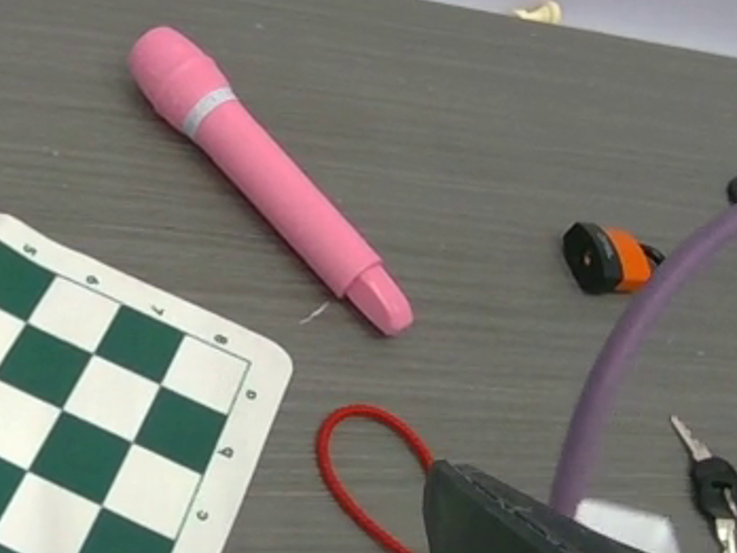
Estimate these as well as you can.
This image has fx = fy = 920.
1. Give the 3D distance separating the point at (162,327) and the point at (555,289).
26.2 centimeters
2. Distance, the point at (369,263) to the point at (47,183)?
18.6 centimeters
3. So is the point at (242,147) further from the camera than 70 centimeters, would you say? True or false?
false
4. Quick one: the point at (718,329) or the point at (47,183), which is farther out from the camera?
the point at (718,329)
